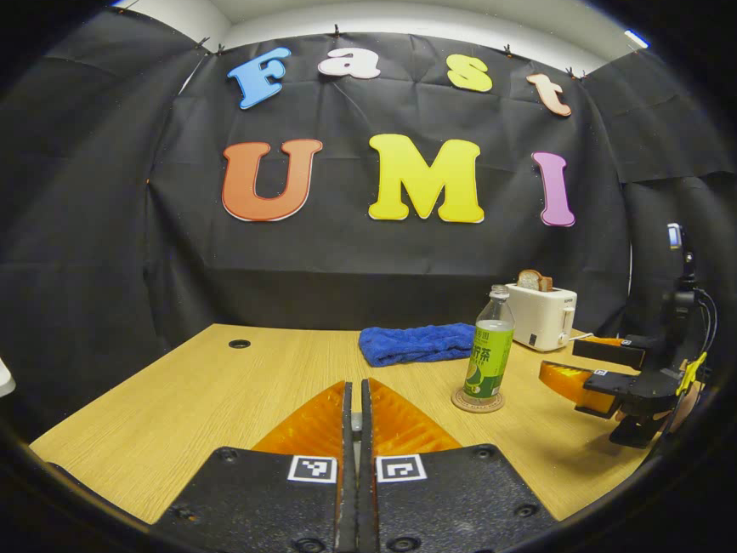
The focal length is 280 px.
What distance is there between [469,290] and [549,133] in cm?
77.7

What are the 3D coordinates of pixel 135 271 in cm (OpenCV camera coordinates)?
(-67.7, -1.1, 57.8)

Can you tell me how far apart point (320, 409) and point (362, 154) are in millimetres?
748

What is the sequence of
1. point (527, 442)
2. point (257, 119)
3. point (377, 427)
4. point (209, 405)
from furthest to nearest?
point (257, 119)
point (209, 405)
point (527, 442)
point (377, 427)

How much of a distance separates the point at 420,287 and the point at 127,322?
2.788 ft

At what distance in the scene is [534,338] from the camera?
20.87 inches

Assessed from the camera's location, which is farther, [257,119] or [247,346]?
[257,119]

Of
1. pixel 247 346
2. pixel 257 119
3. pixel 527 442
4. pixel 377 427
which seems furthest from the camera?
pixel 257 119

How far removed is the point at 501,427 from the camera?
0.282 metres

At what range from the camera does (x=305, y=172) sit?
2.277 feet

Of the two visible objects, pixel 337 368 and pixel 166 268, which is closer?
pixel 337 368

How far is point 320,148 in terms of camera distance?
0.698 meters

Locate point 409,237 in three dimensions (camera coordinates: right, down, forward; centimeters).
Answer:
(10.9, -11.6, 70.9)

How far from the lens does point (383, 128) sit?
27.37 inches

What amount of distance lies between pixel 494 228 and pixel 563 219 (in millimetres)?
273

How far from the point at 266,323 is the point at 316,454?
0.688 m

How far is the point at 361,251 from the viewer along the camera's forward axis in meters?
0.702

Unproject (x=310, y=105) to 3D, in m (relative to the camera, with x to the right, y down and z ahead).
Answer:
(-0.175, -0.620, 0.691)

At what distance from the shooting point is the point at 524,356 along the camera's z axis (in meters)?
0.507

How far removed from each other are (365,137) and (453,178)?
286mm

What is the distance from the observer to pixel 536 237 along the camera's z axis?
2.346ft

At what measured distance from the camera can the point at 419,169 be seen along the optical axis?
0.701m
